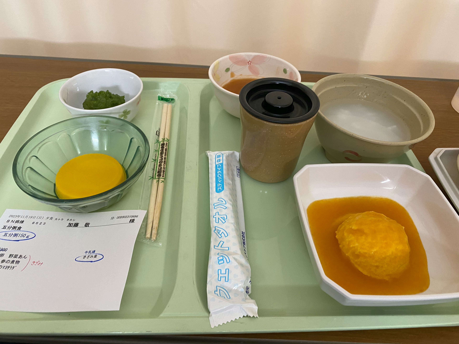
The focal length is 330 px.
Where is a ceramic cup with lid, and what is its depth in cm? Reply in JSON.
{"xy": [275, 126], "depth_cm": 28.4}
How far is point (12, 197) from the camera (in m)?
0.322
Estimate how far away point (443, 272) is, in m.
0.272
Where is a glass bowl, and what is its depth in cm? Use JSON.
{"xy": [74, 145], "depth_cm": 35.4}
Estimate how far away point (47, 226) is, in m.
0.294
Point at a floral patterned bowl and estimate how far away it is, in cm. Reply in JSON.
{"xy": [246, 70], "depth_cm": 42.9}
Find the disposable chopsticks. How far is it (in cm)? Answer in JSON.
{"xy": [155, 175], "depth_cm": 34.2}
